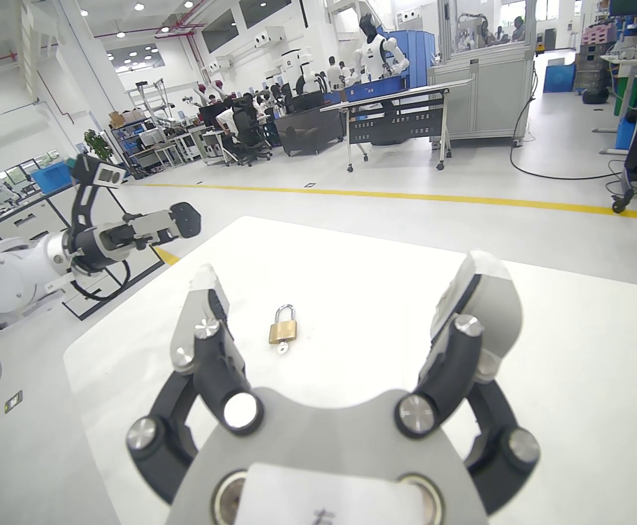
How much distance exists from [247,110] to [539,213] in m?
4.930

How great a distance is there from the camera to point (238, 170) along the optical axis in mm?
4817

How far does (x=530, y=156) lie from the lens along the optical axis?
7.382 ft

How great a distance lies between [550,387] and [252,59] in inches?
323.54

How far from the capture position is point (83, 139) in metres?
4.837

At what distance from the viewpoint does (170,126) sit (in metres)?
5.395

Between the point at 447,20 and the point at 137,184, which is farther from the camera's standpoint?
the point at 137,184

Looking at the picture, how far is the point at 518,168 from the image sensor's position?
211.4 centimetres

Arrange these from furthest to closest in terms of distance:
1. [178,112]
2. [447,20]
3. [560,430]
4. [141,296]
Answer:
[178,112] → [447,20] → [141,296] → [560,430]

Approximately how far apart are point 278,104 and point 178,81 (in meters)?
4.365

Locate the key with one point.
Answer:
[283, 347]

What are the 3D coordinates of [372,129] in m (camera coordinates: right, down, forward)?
(0.553, -1.407, 2.727)

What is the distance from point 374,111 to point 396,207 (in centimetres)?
130.2

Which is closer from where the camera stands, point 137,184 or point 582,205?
point 582,205

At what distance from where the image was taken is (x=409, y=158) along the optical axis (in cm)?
296.4

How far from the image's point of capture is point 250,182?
389.1 centimetres

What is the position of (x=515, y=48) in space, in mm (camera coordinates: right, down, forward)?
(1770, -1896, 2043)

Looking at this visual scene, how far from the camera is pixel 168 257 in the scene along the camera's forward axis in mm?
2477
